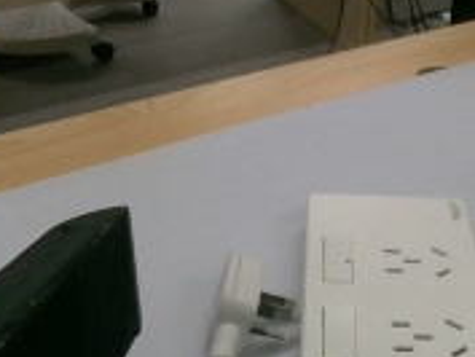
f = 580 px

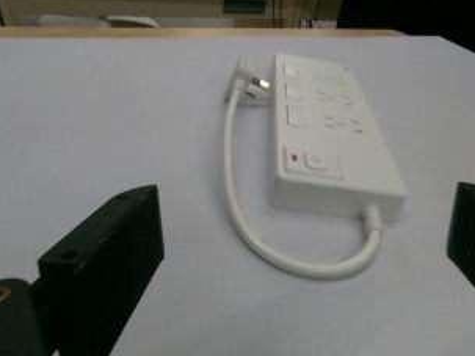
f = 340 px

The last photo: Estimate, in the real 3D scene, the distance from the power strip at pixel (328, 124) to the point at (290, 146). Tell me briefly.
Around 51 mm.
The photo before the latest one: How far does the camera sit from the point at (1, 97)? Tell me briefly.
Estimated at 1677 mm.
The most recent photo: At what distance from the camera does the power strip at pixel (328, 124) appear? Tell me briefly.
About 257 mm.
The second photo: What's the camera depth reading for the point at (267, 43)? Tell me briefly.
I'd say 453 mm.
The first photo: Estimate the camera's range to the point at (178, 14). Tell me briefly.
The camera is 2082 mm from the point at (178, 14).
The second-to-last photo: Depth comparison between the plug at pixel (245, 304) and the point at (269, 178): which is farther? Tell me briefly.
The farther one is the point at (269, 178).
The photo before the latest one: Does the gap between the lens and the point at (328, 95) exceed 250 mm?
Yes
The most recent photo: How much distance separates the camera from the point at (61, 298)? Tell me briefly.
66 mm, roughly.
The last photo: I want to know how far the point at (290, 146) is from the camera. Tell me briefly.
It's about 225 mm away.
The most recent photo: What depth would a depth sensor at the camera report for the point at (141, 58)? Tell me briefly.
Maybe 362 mm.
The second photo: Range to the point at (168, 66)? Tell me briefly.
About 356 mm from the camera.
